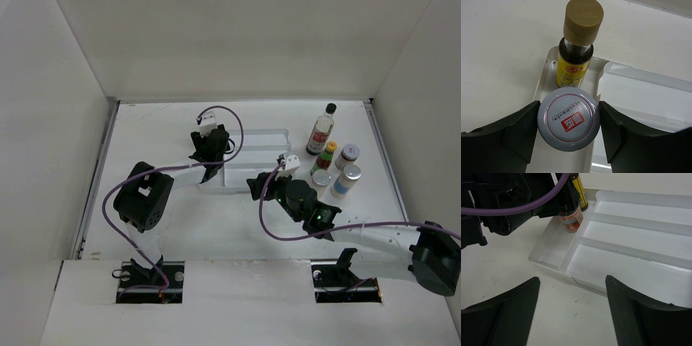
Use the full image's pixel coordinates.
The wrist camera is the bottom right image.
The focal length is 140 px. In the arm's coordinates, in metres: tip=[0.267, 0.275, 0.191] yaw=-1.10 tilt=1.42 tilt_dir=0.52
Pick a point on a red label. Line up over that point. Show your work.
Red label: at (571, 219)
Where the gripper would land: (599, 311)
Error right in the picture ≈ -0.042 m
Error up in the picture ≈ 0.212 m
Picture right, in the arm's axes = (cos(yaw), sin(yaw)) = (cos(-1.10), sin(-1.10)) = (0.454, -0.891)
Picture up, in the arm's axes = (-sin(yaw), cos(yaw)) = (0.891, 0.454)
Move = error right × picture right + error up × picture up = -0.042 × (0.454, -0.891) + 0.212 × (0.891, 0.454) = (0.170, 0.134) m
Target = tip + move = (0.267, 0.275) + (0.170, 0.134) = (0.437, 0.409) m
Distance to move = √(0.170² + 0.134²) = 0.216 m
Lined up before the move (within 0.02 m)? 0.216 ≥ 0.02, so no
